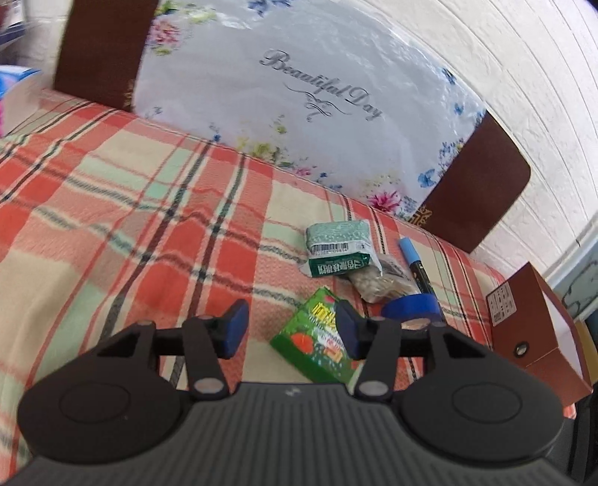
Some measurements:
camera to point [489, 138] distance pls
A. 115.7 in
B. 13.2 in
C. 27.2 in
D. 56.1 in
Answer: B. 13.2 in
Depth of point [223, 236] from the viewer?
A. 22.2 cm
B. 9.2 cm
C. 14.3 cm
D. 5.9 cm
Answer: A. 22.2 cm
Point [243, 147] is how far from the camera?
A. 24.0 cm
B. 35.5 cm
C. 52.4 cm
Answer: B. 35.5 cm
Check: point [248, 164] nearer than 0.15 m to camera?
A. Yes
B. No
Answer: B. No
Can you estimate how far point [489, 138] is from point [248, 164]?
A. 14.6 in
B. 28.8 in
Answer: A. 14.6 in
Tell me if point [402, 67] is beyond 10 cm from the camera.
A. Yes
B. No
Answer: A. Yes
